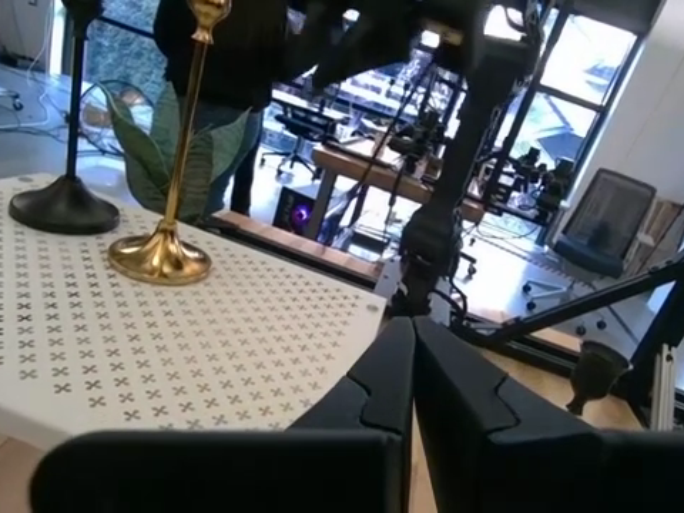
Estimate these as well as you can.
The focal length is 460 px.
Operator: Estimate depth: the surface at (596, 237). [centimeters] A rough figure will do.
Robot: roughly 343 centimeters
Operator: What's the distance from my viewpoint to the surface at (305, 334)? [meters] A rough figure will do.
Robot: roughly 0.31 meters
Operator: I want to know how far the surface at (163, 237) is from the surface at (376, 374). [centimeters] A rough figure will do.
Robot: roughly 29 centimeters
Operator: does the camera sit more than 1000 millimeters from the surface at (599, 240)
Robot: yes
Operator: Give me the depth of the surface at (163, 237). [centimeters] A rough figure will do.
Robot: roughly 33 centimeters
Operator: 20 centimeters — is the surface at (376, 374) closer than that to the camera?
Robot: yes
